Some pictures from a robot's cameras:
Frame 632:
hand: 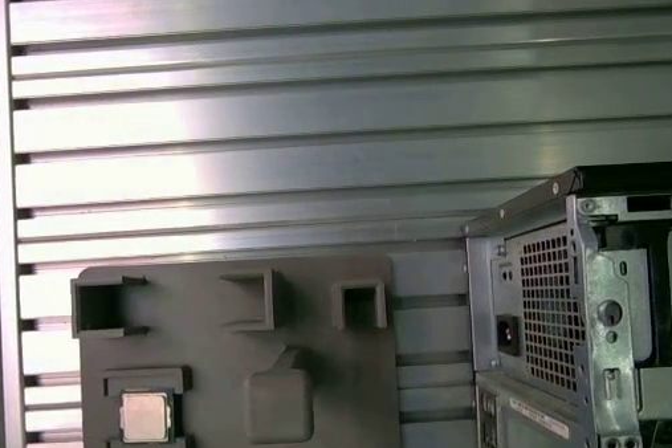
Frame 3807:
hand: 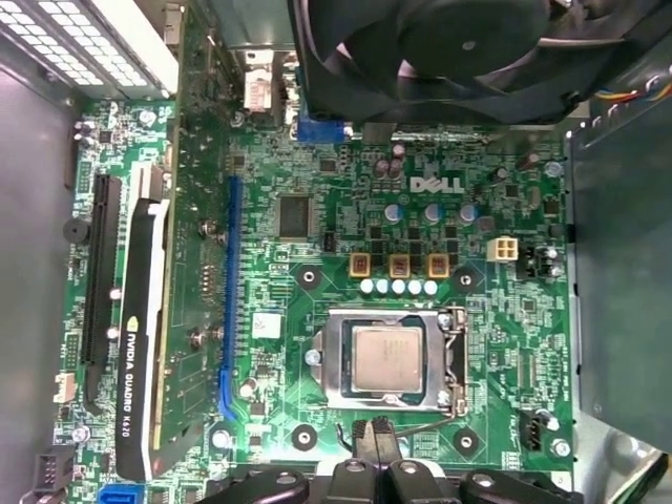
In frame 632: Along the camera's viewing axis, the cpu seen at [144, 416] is 34.9 cm out.
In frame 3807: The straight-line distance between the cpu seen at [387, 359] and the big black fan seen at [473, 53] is 13.0 cm.
